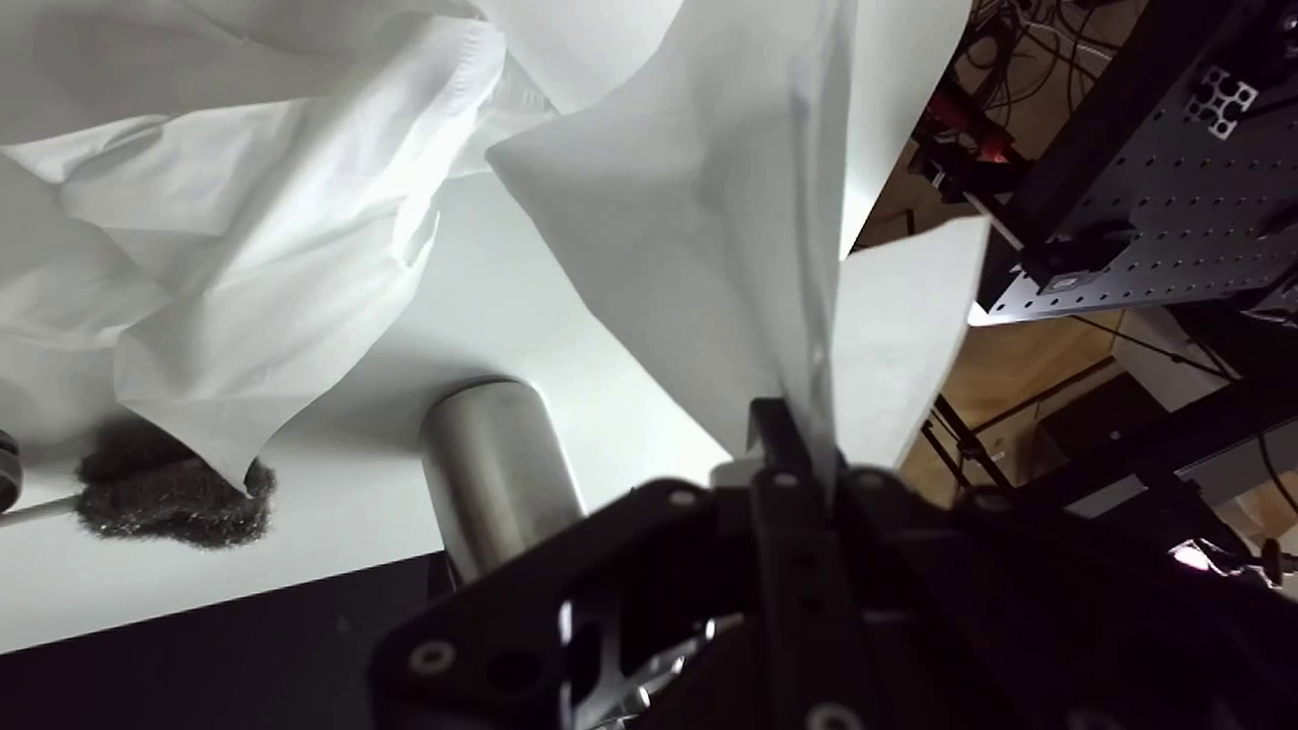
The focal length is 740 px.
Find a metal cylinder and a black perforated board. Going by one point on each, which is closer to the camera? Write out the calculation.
Metal cylinder: at (496, 466), depth ≈ 46.3 cm
Black perforated board: at (1186, 223), depth ≈ 58.8 cm
Depths: 46.3 < 58.8
Answer: metal cylinder
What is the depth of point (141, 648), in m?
0.57
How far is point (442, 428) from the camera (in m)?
0.48
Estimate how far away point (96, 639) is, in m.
0.55
